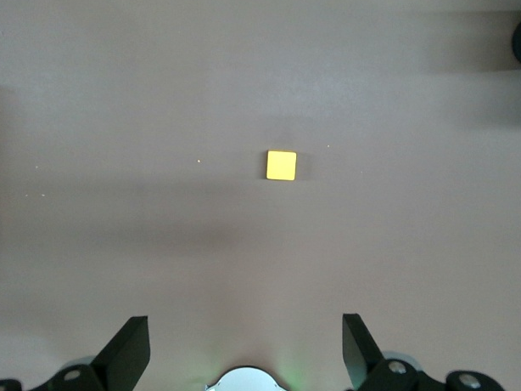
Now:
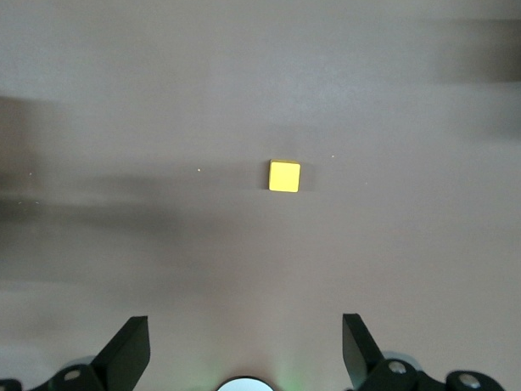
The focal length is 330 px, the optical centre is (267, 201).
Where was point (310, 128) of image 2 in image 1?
[306, 119]
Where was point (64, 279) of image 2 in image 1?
[69, 270]
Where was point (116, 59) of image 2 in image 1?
[119, 54]
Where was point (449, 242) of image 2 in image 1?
[445, 230]
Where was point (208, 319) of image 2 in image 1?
[209, 309]
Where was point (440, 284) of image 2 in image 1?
[438, 272]
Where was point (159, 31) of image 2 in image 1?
[160, 27]
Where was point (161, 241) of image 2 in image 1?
[162, 232]
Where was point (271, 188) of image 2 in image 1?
[269, 176]
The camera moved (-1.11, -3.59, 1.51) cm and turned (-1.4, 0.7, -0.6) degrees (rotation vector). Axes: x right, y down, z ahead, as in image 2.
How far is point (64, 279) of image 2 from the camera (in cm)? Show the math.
Match in image 1: (69, 270)
Lens distortion: small
Corrected for the turn = (69, 270) rotated by (1.4, -0.7, 0.6) degrees = (64, 260)
Shift in y = 260 - 279 = -19 px
Pixels from centre = 260 - 201 = 59 px
Depth = (focal length * move down - pixels from centre * move ahead) / shift = (330 * (-3.59) - 59 * 1.51) / (-19) = (-1184.7 - 89.09) / (-19) = -1273.79 / (-19) = 67.0 cm
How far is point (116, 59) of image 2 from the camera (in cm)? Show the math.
Match in image 1: (119, 54)
Lens distortion: small
Corrected for the turn = (119, 54) rotated by (1.4, -0.7, 0.6) degrees = (114, 42)
Shift in y = 42 - 59 = -17 px
Pixels from centre = 42 - 201 = -159 px
Depth = (focal length * move down - pixels from centre * move ahead) / shift = (330 * (-3.59) - (-159) * 1.51) / (-17) = (-1184.7 - (-240.09)) / (-17) = -944.61 / (-17) = 55.6 cm
